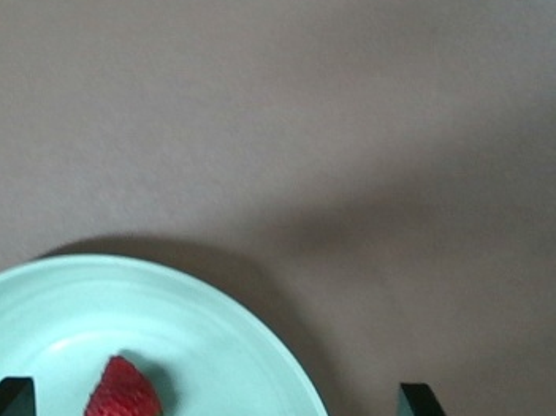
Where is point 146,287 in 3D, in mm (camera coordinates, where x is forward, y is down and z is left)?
(254, 33, 55)

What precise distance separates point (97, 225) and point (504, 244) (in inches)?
6.83

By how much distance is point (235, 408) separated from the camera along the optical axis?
0.268 metres

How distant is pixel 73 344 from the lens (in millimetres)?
270

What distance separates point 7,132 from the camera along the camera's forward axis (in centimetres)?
26.5

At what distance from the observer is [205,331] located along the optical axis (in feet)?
0.855

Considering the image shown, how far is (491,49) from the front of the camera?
0.811 ft

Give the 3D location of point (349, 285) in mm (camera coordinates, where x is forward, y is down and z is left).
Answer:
(264, 33, -30)

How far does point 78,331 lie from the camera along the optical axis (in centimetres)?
26.8

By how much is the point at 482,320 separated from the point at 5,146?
0.219 m

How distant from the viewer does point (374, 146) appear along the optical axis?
0.838ft

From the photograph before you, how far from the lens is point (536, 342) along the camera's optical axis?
0.860ft

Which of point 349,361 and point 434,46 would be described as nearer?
point 434,46

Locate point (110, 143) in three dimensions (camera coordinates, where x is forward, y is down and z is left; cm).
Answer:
(26.2, -2.8, 7.3)

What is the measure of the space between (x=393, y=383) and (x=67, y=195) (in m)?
0.164

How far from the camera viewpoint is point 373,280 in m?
0.263

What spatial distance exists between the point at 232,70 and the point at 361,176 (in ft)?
0.230

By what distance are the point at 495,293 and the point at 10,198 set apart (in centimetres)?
21.4

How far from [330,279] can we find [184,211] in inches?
2.71
